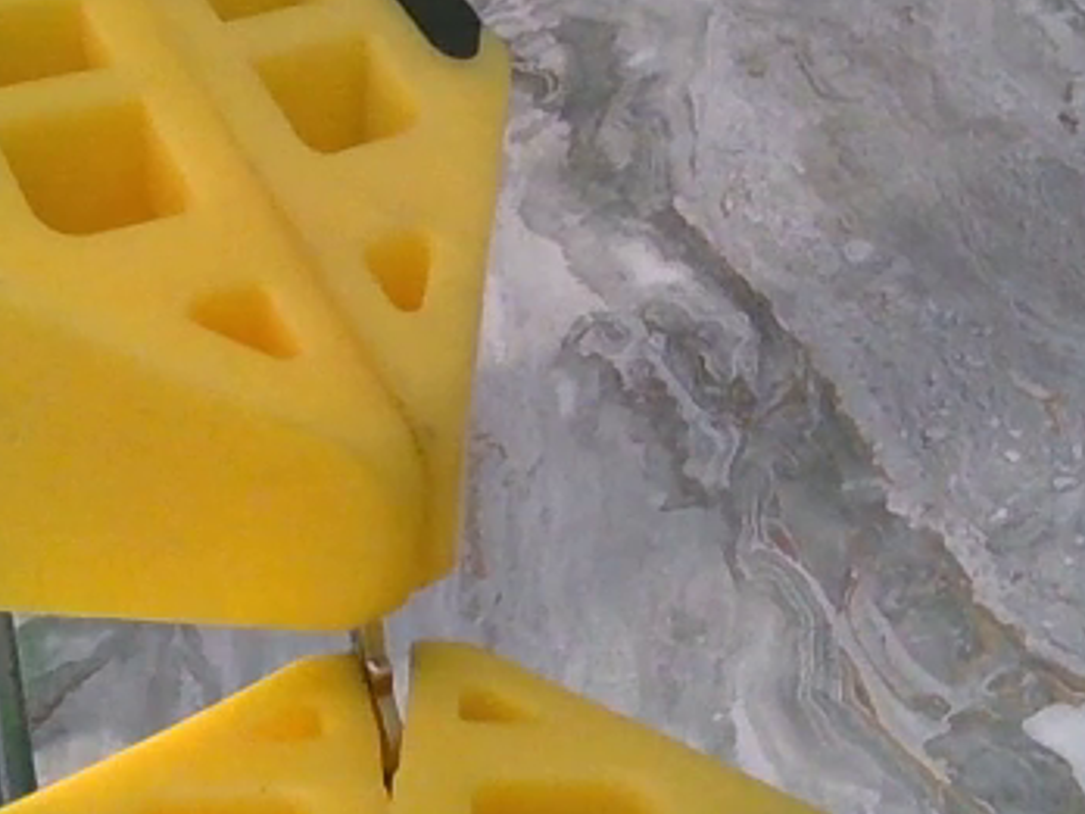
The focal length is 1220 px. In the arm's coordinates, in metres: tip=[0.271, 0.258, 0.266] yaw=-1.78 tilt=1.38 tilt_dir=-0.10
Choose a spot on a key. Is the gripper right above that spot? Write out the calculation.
Key: at (372, 672)
Spot straight below the gripper: (390, 717)
Error right in the image ≈ 0.004 m
Error up in the image ≈ -0.002 m
Image right, in the arm's axes = (cos(yaw), sin(yaw)) = (cos(-1.78), sin(-1.78)) = (-0.208, -0.978)
Image up, in the arm's axes = (-sin(yaw), cos(yaw)) = (0.978, -0.208)
Move = error right · image right + error up · image up = 0.004 · (-0.208, -0.978) + (-0.002) · (0.978, -0.208) = (-0.003, -0.003) m
Goal = tip + move = (0.271, 0.258) + (-0.003, -0.003) = (0.268, 0.255) m
Length of the move = √((-0.003)² + (-0.003)²) = 0.004 m
Lined up (within 0.02 m)? 0.004 < 0.02, so yes
